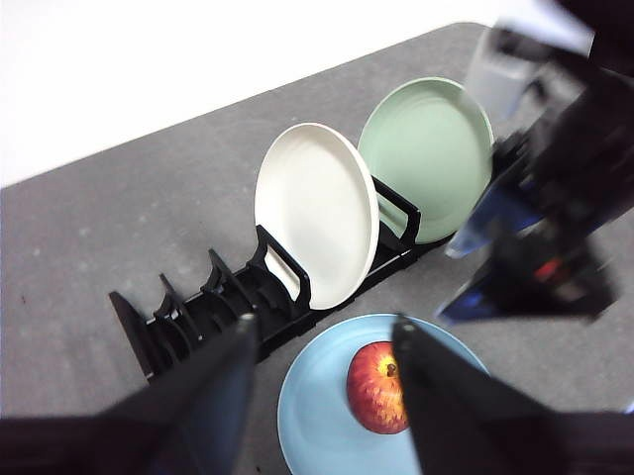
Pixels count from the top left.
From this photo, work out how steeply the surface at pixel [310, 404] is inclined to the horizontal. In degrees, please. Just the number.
8

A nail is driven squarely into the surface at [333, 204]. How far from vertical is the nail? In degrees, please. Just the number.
64

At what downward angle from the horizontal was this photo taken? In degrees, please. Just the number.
45

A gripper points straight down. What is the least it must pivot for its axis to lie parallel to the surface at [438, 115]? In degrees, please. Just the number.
27

